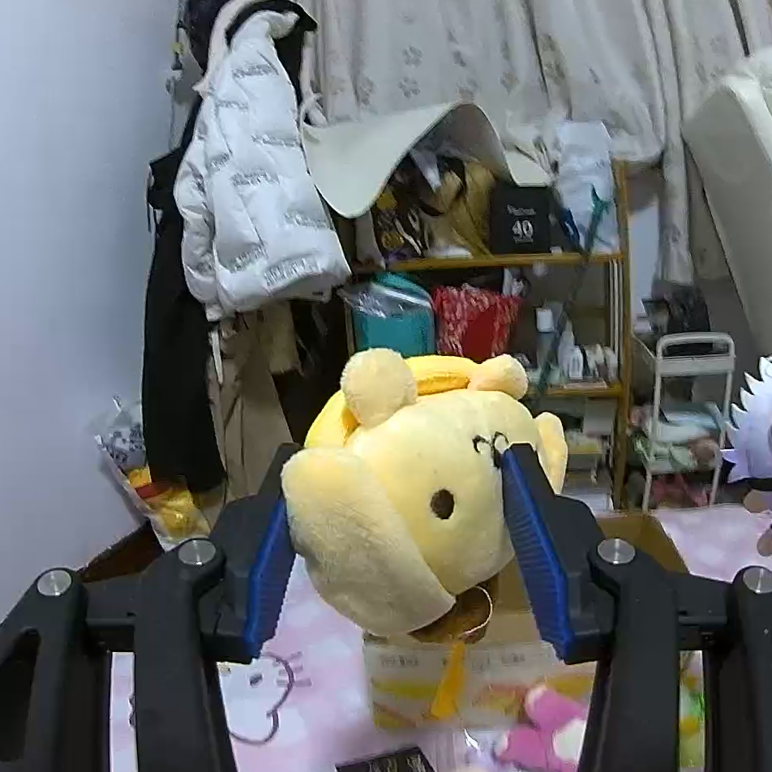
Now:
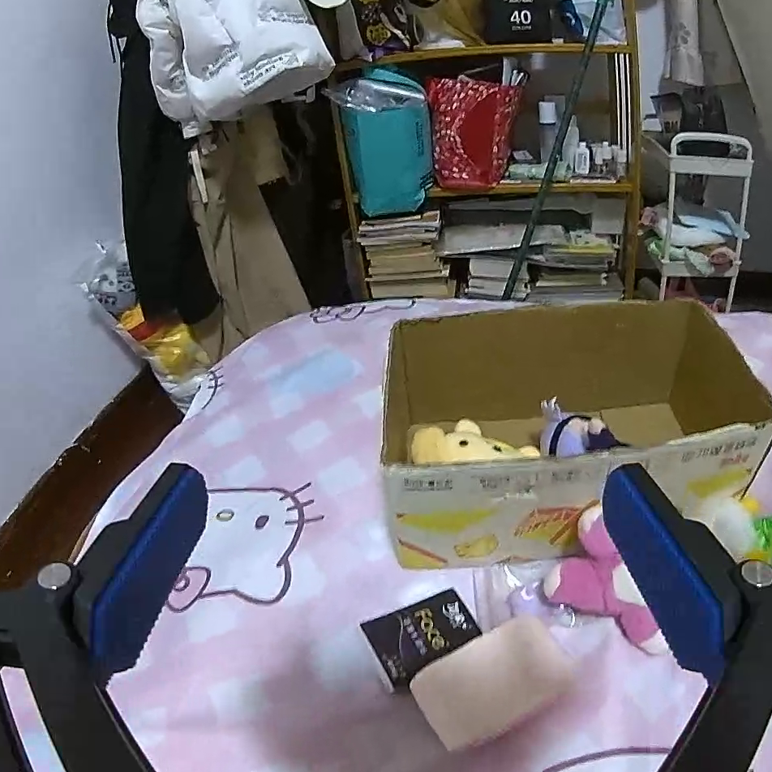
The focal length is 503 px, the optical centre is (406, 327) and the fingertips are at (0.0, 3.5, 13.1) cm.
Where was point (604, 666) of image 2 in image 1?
out of view
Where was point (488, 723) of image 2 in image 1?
out of view
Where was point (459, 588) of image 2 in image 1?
[423, 746]
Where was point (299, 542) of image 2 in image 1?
[288, 699]
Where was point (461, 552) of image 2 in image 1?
[426, 715]
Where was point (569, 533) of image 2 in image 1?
[518, 707]
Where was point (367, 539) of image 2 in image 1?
[347, 702]
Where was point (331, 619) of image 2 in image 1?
[310, 761]
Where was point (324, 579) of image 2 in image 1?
[307, 729]
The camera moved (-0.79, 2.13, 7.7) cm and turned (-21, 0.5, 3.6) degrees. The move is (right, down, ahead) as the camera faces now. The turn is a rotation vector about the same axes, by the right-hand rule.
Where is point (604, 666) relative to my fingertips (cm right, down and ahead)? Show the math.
Same point in image 1: out of view, so can't triangulate
Depth ≈ 22.7 cm
Right of the camera ≈ 11.6 cm
Down from the camera ≈ 19.9 cm
From the fingertips = (right, down, depth) - fingertips = (11.6, 19.9, 22.7) - (0.0, 3.5, 13.1) = (11.6, 16.4, 9.6) cm
Between the fingers? no
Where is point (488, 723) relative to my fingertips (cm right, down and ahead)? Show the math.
Same point in image 1: out of view, so can't triangulate
Depth ≈ 18.4 cm
Right of the camera ≈ 4.0 cm
Down from the camera ≈ 19.2 cm
From the fingertips = (right, down, depth) - fingertips = (4.0, 19.2, 18.4) - (0.0, 3.5, 13.1) = (4.0, 15.7, 5.3) cm
Between the fingers? no
